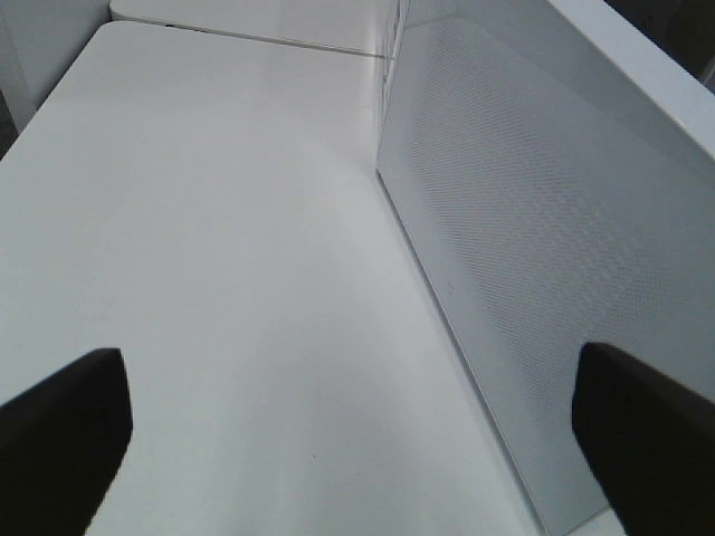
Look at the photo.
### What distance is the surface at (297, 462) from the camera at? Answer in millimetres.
Maybe 337 mm.

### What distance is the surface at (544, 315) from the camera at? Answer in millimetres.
Maybe 299 mm.

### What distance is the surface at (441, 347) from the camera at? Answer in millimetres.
Maybe 404 mm.

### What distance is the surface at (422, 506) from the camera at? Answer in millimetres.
Maybe 328 mm.

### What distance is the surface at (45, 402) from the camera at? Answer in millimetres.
Maybe 92 mm.

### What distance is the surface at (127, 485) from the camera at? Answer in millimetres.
Maybe 318 mm.

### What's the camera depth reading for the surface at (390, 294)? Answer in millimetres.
I'd say 432 mm.

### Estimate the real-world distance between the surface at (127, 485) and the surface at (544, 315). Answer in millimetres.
The distance is about 253 mm.

